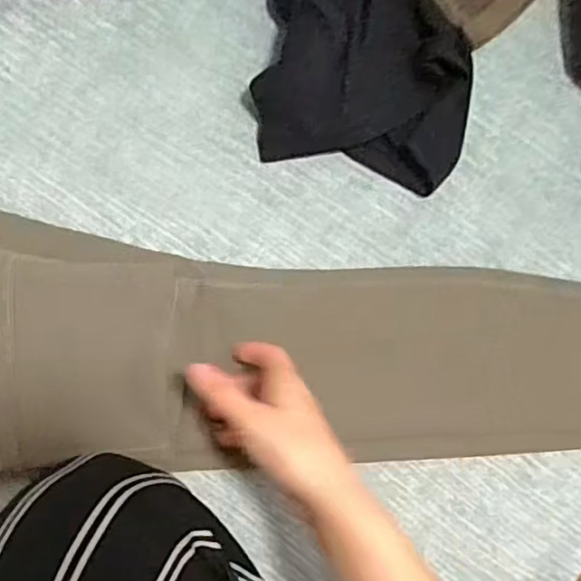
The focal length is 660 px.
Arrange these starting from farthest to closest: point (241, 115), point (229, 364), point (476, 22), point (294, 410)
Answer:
point (476, 22) > point (241, 115) > point (229, 364) > point (294, 410)

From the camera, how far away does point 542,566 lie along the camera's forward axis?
1.735ft

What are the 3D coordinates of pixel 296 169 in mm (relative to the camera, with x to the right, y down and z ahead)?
(-1, -92, 567)

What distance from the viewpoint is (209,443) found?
1.540 ft

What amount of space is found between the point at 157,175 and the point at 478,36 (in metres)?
0.296

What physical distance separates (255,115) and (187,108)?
0.180 ft

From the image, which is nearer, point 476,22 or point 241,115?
point 241,115

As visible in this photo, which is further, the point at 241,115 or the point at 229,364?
the point at 241,115

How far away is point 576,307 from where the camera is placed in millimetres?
600

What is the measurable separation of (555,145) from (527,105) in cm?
4.1

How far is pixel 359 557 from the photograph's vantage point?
1.182 ft

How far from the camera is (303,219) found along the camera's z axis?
556 millimetres

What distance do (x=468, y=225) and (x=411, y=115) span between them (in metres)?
0.099

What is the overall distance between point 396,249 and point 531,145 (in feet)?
0.478

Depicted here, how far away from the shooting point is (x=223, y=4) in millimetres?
591

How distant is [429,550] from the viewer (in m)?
0.508

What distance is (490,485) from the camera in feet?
1.736

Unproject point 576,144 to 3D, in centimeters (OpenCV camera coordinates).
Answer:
(22.4, -11.0, 63.0)

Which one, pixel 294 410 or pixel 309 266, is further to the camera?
pixel 309 266

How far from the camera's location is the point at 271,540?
476mm

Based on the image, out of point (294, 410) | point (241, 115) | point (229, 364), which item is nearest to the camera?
point (294, 410)

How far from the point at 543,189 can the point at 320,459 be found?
335 millimetres

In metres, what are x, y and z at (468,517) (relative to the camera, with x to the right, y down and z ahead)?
(0.133, 0.177, 0.520)
